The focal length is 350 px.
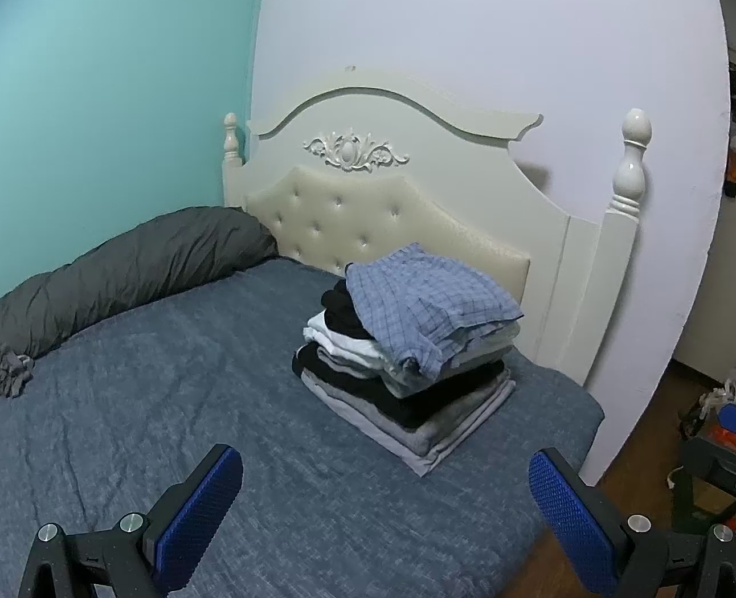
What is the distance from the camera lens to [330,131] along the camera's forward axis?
91.1cm

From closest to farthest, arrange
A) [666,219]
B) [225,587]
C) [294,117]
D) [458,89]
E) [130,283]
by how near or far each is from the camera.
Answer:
[225,587] → [666,219] → [458,89] → [130,283] → [294,117]

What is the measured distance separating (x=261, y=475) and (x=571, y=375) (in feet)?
2.110

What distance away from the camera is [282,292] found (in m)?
0.992

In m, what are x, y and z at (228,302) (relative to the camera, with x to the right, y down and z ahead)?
(-0.402, 0.002, 0.952)

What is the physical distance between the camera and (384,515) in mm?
394

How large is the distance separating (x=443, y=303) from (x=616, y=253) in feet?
1.260

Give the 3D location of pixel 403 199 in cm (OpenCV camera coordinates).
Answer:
(8.2, -24.3, 82.1)

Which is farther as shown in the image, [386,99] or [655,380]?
[386,99]

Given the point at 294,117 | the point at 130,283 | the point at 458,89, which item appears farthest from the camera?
the point at 294,117

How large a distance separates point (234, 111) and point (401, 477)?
147.8 centimetres

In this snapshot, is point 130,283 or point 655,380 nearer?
point 655,380

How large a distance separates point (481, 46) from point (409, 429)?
0.844 m

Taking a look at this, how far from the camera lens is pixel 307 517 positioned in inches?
15.49

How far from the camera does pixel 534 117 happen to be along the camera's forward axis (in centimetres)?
55.0

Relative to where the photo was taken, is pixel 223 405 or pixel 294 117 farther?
pixel 294 117

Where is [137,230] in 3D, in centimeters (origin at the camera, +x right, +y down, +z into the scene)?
(-80.6, -26.2, 101.8)

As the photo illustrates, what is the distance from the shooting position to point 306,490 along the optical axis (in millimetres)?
438

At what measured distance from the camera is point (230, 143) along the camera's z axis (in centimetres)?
128.3

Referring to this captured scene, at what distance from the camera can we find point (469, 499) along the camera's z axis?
40.6cm

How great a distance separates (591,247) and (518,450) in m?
0.400

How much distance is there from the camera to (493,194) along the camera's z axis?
67.6 centimetres

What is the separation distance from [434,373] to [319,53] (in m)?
1.119
